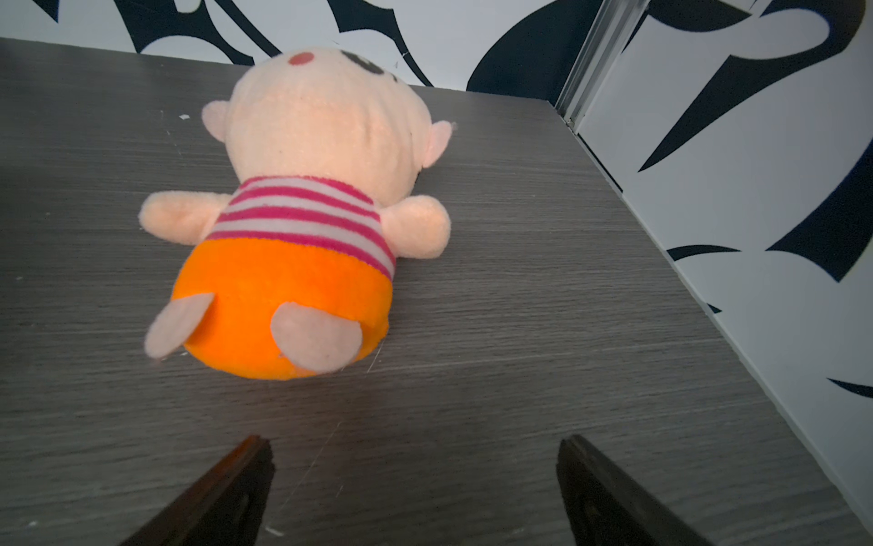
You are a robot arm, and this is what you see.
[request] In the wrist camera image, what side-to-side and up-down translation aligns the tool tip with the plush doll @ column 303, row 227?
A: right 49 mm, up 49 mm
B: left 49 mm, down 49 mm
C: right 49 mm, down 49 mm
D: left 49 mm, up 49 mm
[reply] D
